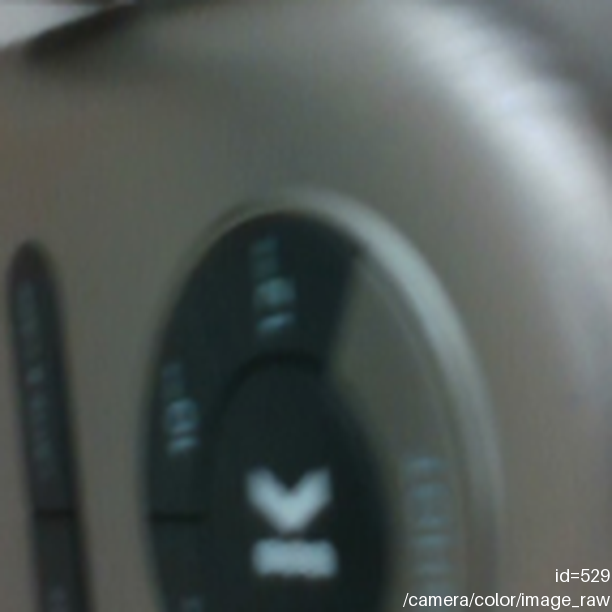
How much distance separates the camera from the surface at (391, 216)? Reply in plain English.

Measured from the camera, the surface at (391, 216) is 138 millimeters away.

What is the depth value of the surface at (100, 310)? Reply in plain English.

The surface at (100, 310) lies at roughly 169 millimeters from the camera.

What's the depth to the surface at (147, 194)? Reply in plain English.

Measured from the camera, the surface at (147, 194) is 161 millimeters away.

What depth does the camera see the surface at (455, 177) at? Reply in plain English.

Seen from the camera, the surface at (455, 177) lies at a depth of 134 millimeters.

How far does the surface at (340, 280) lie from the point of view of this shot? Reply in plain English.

Measured from the camera, the surface at (340, 280) is 141 millimeters away.

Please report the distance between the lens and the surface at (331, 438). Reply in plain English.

From the lens, the surface at (331, 438) is about 144 millimeters away.

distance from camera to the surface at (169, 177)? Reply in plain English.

Relative to the camera, the surface at (169, 177) sits at a depth of 158 millimeters.

